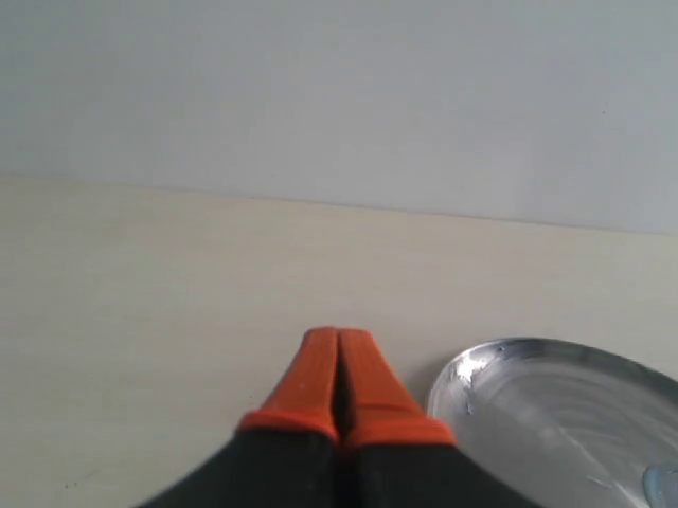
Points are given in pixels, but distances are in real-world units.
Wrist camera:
[request] If I drew a straight line from the point at column 351, row 351 to the point at column 275, row 207, how long would it be? Roughly is fine. Reply in plain English.
[reply] Best guess: 0.49 meters.
[request] What's the length of the vector from the plate at column 551, row 418 to the point at column 102, row 463? Roughly is fine. Reply in plain English.
[reply] Around 0.27 meters.
[request] Estimate the distance between the camera and the point at column 41, row 230. Roughly is fine. Reply in plain English.
[reply] Looks like 0.51 meters.
[request] what is distance of the plate at column 551, row 418 to the camera
Roughly is fine. Reply in plain English.
[reply] 0.33 meters.
